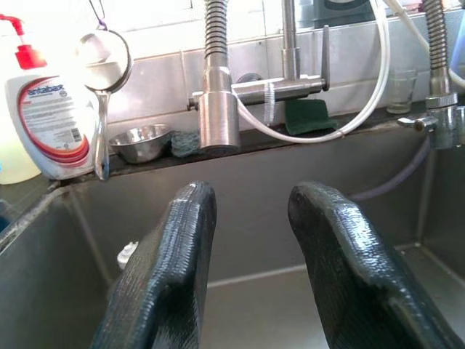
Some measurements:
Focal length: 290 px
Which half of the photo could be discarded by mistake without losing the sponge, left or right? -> Left
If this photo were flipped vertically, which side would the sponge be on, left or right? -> Right
